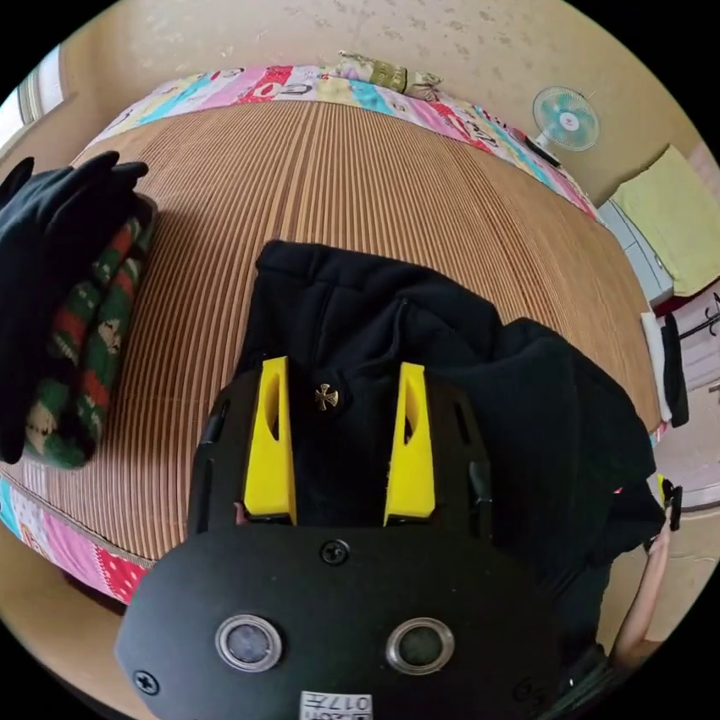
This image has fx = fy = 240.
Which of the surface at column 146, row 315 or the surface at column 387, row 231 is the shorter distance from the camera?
the surface at column 146, row 315
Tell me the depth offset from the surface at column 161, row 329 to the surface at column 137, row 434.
roughly -30mm
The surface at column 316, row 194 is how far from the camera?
roughly 260mm
